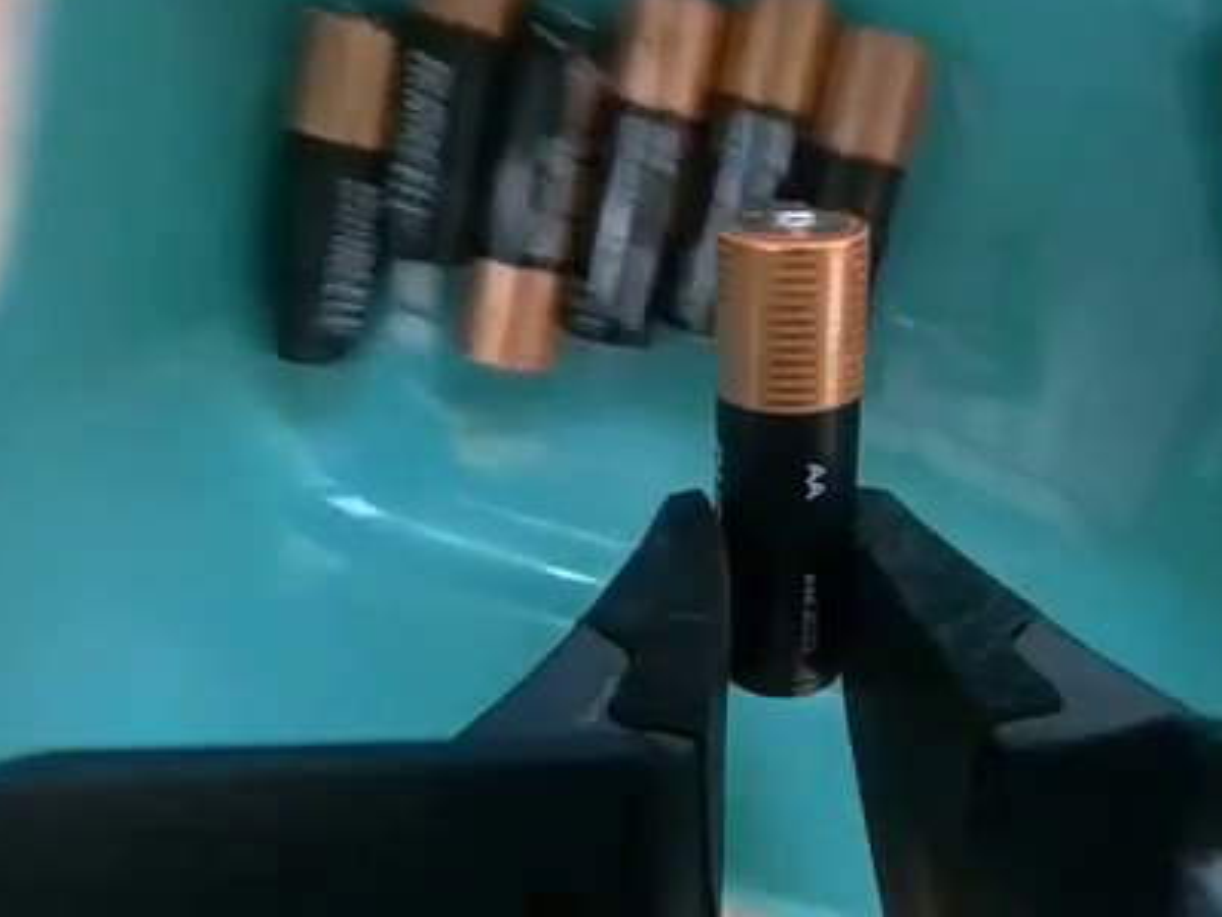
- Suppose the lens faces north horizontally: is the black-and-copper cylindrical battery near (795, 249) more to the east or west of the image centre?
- East
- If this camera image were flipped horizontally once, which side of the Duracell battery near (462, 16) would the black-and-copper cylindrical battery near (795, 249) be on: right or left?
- Left
